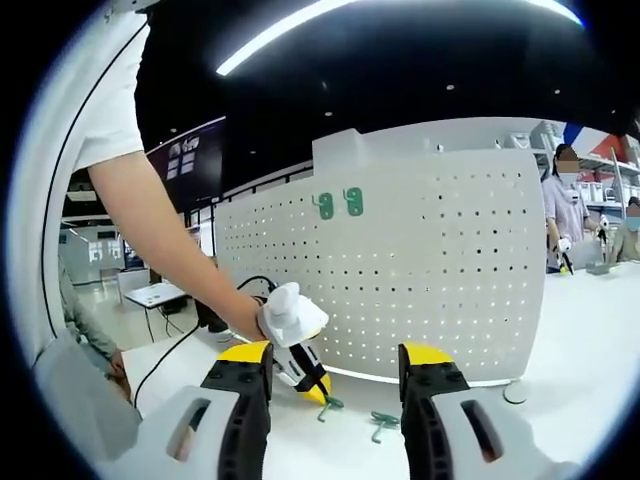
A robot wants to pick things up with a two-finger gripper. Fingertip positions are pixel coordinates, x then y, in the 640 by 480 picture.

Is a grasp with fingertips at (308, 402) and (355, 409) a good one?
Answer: Yes

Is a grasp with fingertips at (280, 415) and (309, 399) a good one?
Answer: No

